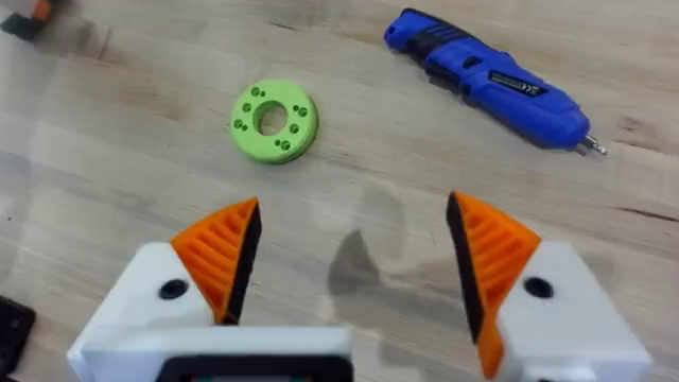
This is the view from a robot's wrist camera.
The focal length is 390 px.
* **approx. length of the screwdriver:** 0.236 meters
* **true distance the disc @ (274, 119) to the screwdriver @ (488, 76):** 0.218 meters
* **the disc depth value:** 0.417 meters
